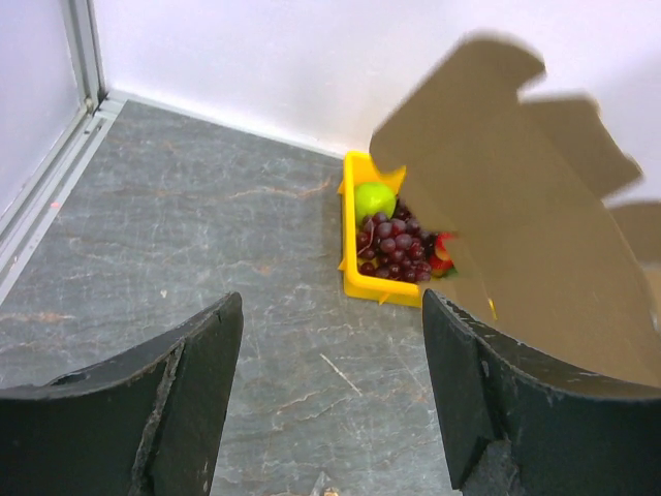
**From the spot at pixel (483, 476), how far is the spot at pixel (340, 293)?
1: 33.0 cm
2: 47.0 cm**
2

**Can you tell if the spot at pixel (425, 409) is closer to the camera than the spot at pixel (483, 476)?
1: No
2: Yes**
1

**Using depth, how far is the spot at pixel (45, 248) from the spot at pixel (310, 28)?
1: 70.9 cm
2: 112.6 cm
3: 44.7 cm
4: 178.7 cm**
3

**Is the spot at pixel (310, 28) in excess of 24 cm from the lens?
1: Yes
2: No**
1

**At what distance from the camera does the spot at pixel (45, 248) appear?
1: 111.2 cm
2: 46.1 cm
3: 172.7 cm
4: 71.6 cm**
2

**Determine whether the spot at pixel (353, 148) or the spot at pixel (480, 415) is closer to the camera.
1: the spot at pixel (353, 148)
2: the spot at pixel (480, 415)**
2

